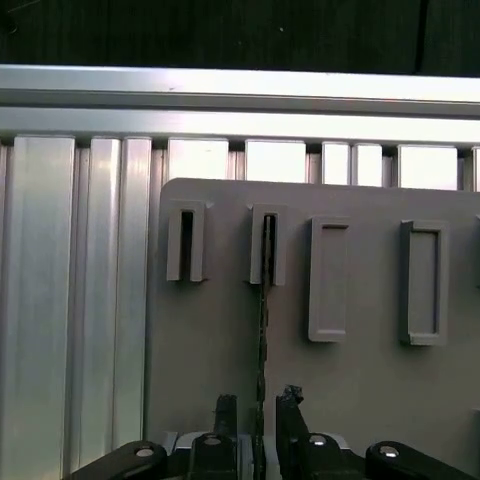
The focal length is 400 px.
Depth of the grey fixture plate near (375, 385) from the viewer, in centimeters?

about 19.3 centimeters

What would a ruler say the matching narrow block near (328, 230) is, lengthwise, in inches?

about 2.3 inches

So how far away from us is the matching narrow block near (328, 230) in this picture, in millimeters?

about 187 millimeters

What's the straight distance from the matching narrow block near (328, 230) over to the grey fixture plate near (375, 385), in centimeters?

about 8.0 centimeters

